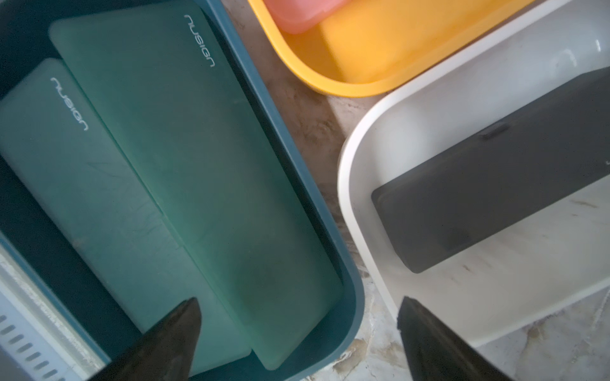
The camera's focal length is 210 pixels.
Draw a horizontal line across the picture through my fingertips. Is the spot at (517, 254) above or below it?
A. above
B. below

A.

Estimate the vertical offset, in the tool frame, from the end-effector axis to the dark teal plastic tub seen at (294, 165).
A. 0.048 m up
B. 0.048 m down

A.

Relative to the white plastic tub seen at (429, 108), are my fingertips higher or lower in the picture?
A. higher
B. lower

B.

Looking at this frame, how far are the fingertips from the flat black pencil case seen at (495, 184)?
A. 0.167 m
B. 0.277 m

A.

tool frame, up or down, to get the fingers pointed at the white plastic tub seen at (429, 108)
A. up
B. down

A.

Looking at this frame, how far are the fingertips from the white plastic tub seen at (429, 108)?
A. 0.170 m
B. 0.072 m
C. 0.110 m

A.

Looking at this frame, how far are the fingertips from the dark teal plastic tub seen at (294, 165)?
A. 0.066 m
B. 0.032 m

A.

